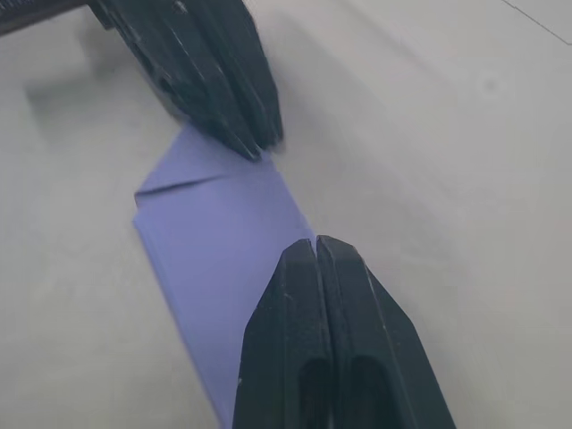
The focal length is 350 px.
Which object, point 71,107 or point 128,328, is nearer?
point 128,328

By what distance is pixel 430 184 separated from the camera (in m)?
0.124

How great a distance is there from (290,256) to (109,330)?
54 mm

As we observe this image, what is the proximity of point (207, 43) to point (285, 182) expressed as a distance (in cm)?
5.0

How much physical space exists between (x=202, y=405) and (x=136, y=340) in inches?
0.95

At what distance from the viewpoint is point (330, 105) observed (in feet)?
0.457

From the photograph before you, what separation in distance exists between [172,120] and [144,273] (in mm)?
58

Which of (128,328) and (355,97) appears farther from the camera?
(355,97)

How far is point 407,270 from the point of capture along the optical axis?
0.346ft

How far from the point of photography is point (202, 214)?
4.28 inches

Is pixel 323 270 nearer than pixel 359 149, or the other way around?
pixel 323 270

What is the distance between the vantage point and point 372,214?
11.6 cm

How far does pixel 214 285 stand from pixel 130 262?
2.6 centimetres

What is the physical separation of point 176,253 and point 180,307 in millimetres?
16

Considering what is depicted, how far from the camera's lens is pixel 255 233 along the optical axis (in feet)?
0.355

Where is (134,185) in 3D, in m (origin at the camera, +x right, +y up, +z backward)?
(-0.050, 0.008, -0.113)

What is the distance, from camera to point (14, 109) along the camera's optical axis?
12.5cm

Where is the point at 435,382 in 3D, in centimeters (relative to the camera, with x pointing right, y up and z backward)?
(2.4, -2.8, -5.6)

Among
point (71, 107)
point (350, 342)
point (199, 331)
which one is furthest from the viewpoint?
point (71, 107)

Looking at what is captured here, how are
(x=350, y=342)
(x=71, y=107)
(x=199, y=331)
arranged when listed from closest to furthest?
(x=350, y=342)
(x=199, y=331)
(x=71, y=107)

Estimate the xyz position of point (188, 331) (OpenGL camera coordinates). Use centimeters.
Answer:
(-2.6, -3.1, -9.1)

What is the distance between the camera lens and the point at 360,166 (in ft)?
0.412

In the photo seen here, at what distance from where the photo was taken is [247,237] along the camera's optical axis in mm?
107
